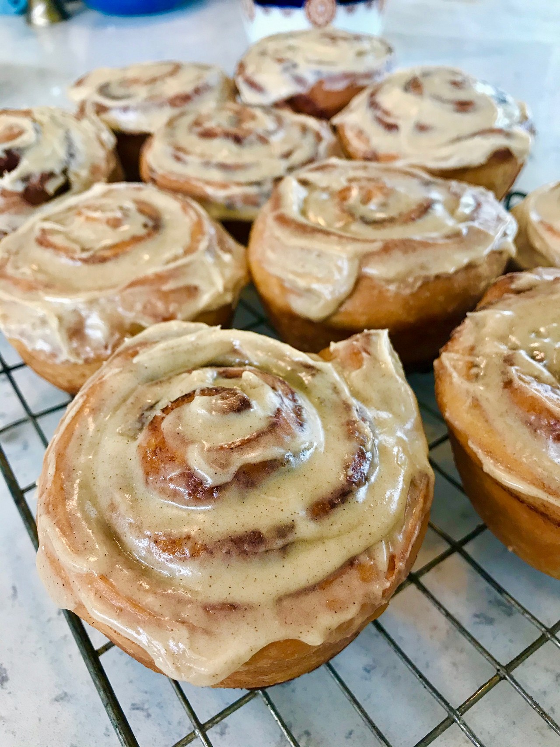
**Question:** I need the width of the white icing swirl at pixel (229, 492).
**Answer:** 9.0 centimeters.

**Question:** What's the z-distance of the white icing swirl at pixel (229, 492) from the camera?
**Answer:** 18.0 centimeters.

